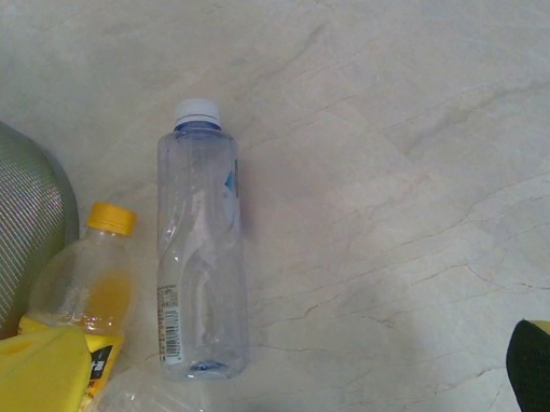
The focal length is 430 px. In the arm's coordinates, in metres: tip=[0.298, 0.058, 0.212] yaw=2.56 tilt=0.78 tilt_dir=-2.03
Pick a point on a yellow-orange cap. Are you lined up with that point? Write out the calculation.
Yellow-orange cap: pixel (108, 217)
Where the gripper would land if lowered vertically: (334, 329)
Gap right in the image ≈ -0.145 m
Gap up in the image ≈ 0.072 m
Image right, in the arm's axes = (cos(yaw), sin(yaw)) = (cos(2.56), sin(2.56)) = (-0.836, 0.549)
Image up, in the arm's axes = (-sin(yaw), cos(yaw)) = (-0.549, -0.836)
Move = gap right * image right + gap up * image up = -0.145 * (-0.836, 0.549) + 0.072 * (-0.549, -0.836) = (0.082, -0.140) m
Goal = tip + move = (0.298, 0.058) + (0.082, -0.140) = (0.380, -0.082) m
Distance to move = sqrt(0.082^2 + (-0.140)^2) = 0.162 m
Lined up (within 0.02 m)? 0.162 >= 0.02, so no
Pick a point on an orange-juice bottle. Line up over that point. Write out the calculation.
Orange-juice bottle: pixel (84, 287)
Where the gripper would land if lowered vertically: (334, 329)
Gap right in the image ≈ -0.153 m
Gap up in the image ≈ 0.026 m
Image right, in the arm's axes = (cos(yaw), sin(yaw)) = (cos(2.56), sin(2.56)) = (-0.836, 0.549)
Image up, in the arm's axes = (-sin(yaw), cos(yaw)) = (-0.549, -0.836)
Move = gap right * image right + gap up * image up = -0.153 * (-0.836, 0.549) + 0.026 * (-0.549, -0.836) = (0.114, -0.106) m
Goal = tip + move = (0.298, 0.058) + (0.114, -0.106) = (0.412, -0.048) m
Distance to move = sqrt(0.114^2 + (-0.106)^2) = 0.156 m
Lined up before moving (within 0.02 m)? 0.156 >= 0.02, so no
